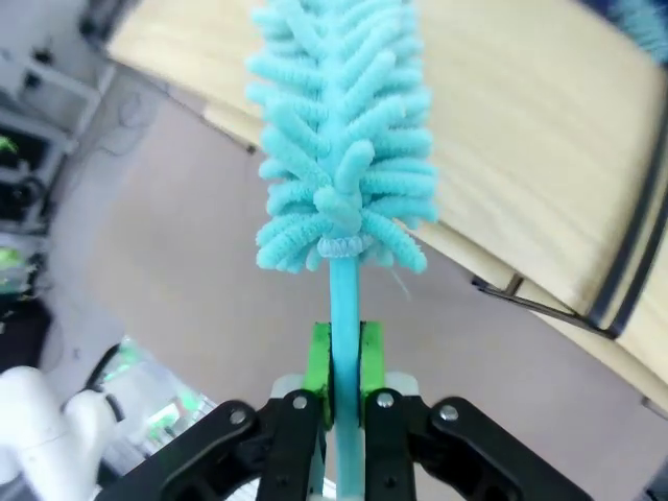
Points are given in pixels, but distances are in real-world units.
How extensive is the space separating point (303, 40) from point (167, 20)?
0.202 meters

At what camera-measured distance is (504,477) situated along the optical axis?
0.073 m

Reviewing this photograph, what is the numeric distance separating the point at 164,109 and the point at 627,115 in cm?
68.2

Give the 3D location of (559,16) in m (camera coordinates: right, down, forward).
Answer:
(0.153, -0.165, 0.185)

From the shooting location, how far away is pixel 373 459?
0.084 meters

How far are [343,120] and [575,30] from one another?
0.209 meters

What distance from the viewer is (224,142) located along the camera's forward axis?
1.915 ft

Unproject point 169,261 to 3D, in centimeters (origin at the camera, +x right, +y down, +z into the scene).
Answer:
(-28.0, 0.5, 60.1)

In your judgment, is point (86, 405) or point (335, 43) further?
point (86, 405)

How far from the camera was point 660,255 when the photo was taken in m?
0.177

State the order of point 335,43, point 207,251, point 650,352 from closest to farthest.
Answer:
point 335,43 < point 650,352 < point 207,251

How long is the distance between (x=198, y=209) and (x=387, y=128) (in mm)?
540

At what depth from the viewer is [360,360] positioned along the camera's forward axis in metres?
0.126

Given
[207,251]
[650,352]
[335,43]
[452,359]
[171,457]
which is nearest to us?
[171,457]

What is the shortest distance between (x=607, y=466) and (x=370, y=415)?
0.693m

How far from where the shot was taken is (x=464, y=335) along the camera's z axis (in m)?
0.523

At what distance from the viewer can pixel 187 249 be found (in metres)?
0.595

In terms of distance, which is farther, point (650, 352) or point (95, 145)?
point (95, 145)

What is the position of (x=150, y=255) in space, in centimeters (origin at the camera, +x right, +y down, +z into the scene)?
(-32.1, -0.6, 60.8)

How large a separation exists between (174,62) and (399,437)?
0.268m

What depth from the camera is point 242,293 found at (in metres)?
0.579

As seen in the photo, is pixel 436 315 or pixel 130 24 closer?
pixel 130 24

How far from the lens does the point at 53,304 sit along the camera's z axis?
65.67 inches
